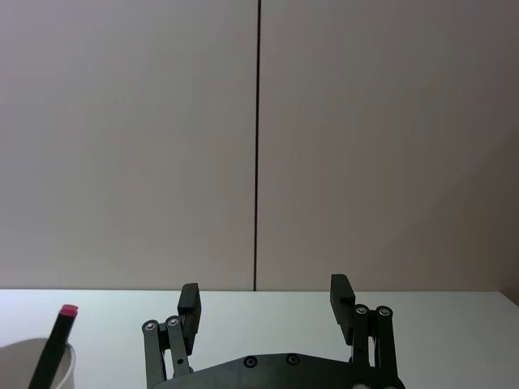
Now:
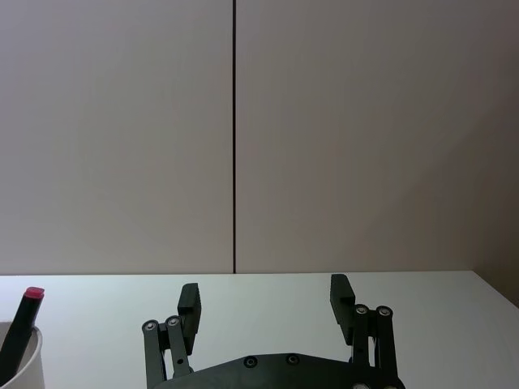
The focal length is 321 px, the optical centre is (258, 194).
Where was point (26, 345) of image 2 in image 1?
[59, 362]
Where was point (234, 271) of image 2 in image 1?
[255, 288]
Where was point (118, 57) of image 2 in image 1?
[147, 79]
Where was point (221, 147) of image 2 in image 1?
[245, 165]
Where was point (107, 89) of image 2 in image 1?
[135, 109]
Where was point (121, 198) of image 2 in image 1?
[145, 213]
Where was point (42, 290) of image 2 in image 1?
[76, 307]
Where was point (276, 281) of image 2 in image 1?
[296, 299]
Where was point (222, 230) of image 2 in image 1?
[243, 247]
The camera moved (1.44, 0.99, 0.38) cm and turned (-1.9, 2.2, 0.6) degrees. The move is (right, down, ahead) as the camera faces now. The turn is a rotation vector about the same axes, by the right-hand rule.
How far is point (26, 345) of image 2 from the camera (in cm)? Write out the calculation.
Same point in image 1: (59, 362)
Lens distortion: small
Corrected for the turn = (59, 362) rotated by (1.9, -2.2, -0.6) degrees = (47, 355)
Disparity in x = 47 - 26 = 21 px
Pixels from centre = 47 - 258 = -211 px
Depth = (focal length · move right - pixels from centre · move ahead) / disparity = (321 · 1.44 - (-211) · 0.38) / 21 = (462.24 - (-80.18)) / 21 = 542.42 / 21 = 25.8 cm
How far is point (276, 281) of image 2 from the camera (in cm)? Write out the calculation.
Same point in image 1: (296, 299)
Lens distortion: small
Corrected for the turn = (296, 299) rotated by (1.9, -2.2, -0.6) degrees = (284, 287)
Disparity in x = 284 - 276 = 8 px, too small to triangulate
Depth ≈ 51.3 cm
